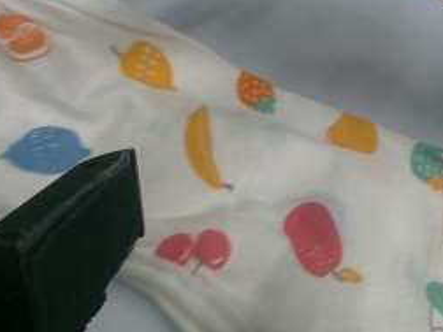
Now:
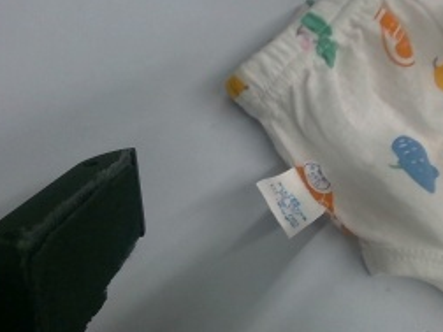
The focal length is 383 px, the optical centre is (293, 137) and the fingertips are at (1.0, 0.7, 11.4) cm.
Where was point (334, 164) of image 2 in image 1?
out of view
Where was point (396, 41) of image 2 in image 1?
[10, 39]
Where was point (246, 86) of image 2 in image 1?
out of view
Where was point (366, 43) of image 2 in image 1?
out of view
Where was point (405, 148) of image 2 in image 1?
[35, 138]
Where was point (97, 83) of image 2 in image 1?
out of view
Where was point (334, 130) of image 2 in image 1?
out of view
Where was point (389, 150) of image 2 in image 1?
[9, 144]
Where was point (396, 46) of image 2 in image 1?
[10, 44]
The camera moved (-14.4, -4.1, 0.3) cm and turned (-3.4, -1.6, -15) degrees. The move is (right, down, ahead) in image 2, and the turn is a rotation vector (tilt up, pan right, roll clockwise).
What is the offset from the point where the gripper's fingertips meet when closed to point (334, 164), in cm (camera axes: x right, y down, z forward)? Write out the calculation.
Match in image 1: out of view, so can't triangulate
Depth by eye ≈ 14.7 cm
Right of the camera = (x − centre x) × depth / focal length = (334 − 293) × 14.7 / 383 = 1.6 cm
Down from the camera = (y − centre y) × depth / focal length = (164 − 137) × 14.7 / 383 = 1.0 cm
From the fingertips = (right, down, depth) − fingertips = (1.6, 1.0, 14.7) − (1.0, 0.7, 11.4) = (0.6, 0.3, 3.3) cm
Is that point where the fingertips would close? no
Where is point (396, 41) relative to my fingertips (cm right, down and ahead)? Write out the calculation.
Match in image 1: (10, 39)
Lens distortion: small
Corrected for the turn = (10, 39) rotated by (3.4, 1.6, 15) degrees = (58, -53)
Shift in x = 58 − 396 = -338 px
Pixels from centre = 58 − 293 = -235 px
Depth = (focal length × move right − pixels from centre × move ahead) / shift = (383 × (-14.4) − (-235) × 0.3) / (-338) = (-5515.2 − (-70.5)) / (-338) = -5444.7 / (-338) = 16.1 cm
Right of the camera = (x − centre x) × depth / focal length = (396 − 293) × 16.1 / 383 = 4.3 cm
Down from the camera = (y − centre y) × depth / focal length = (41 − 137) × 16.1 / 383 = -4.0 cm
From the fingertips = (right, down, depth) − fingertips = (4.3, -4.0, 16.1) − (1.0, 0.7, 11.4) = (3.3, -4.7, 4.7) cm
Is that point where the fingertips would close? no
